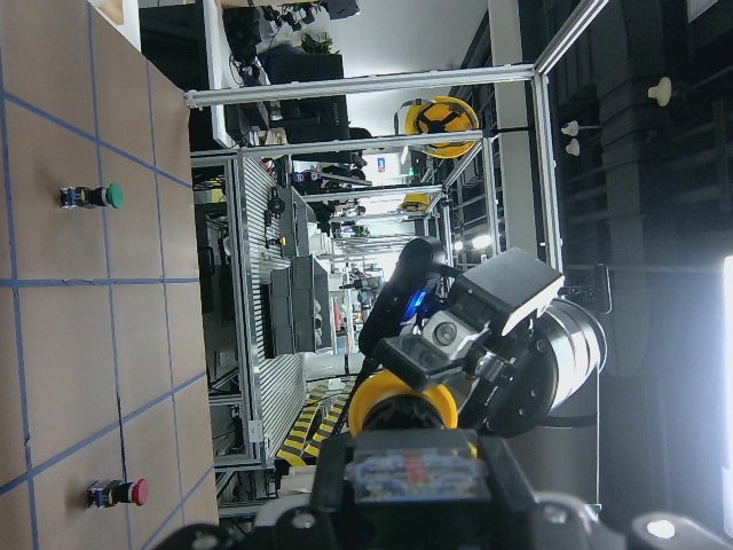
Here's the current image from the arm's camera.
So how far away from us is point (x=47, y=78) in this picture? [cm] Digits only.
76.3
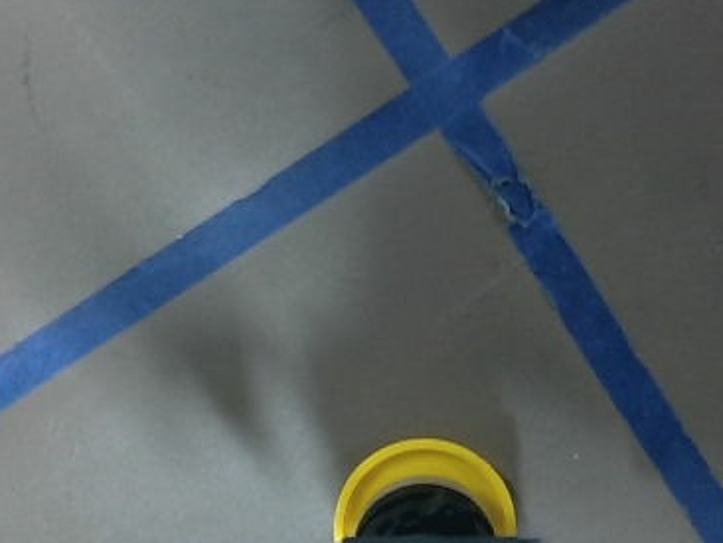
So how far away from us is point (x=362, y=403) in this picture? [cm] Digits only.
20.0
